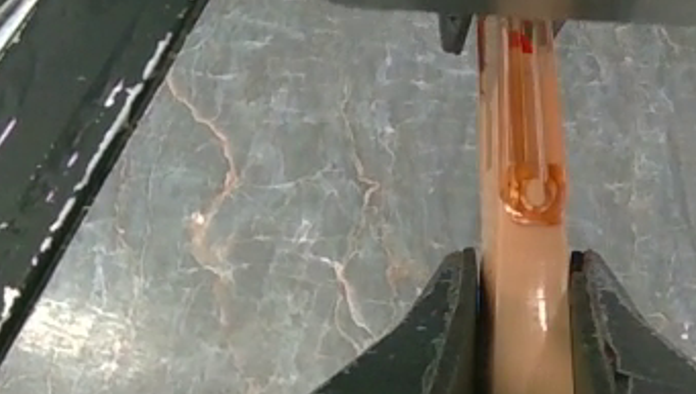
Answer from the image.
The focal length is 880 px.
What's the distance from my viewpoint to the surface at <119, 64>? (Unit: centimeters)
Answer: 44.8 cm.
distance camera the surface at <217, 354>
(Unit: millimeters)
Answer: 391 mm.
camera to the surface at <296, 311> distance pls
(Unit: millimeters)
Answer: 405 mm.
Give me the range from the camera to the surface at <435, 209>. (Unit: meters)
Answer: 0.441 m.
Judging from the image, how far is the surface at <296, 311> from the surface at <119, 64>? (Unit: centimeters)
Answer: 14.8 cm.
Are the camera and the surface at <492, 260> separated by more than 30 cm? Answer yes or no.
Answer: No.
